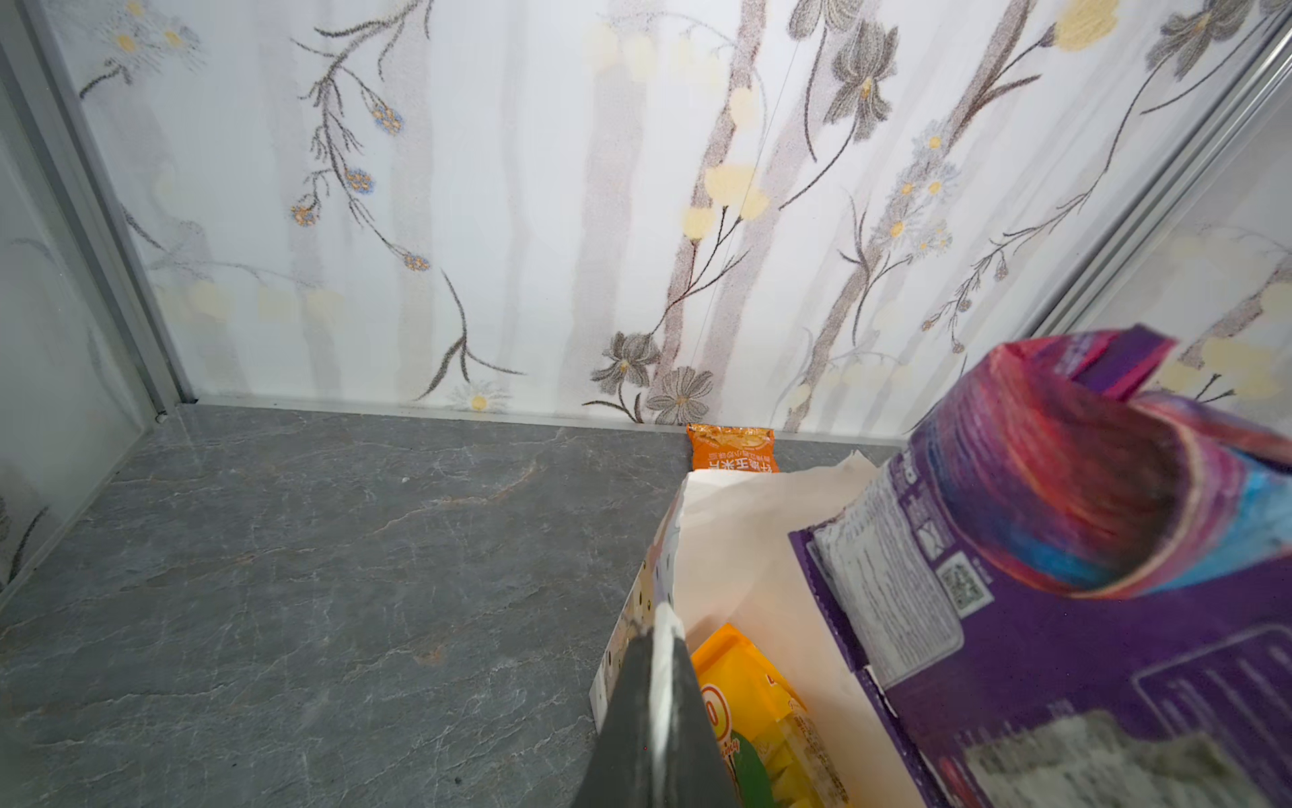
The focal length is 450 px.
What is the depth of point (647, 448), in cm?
62.2
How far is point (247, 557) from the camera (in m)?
0.382
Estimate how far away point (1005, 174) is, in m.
0.598
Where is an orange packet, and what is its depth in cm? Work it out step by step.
Position in the image: (729, 447)
Opposite edges: (692, 446), (772, 449)
Apparent size = sqrt((772 - 692)^2 + (449 - 446)^2) = 80 px
Real size ≈ 11.3 cm
Depth = focal length * real size / apparent size = 450 * 11.3 / 80 = 63.6 cm
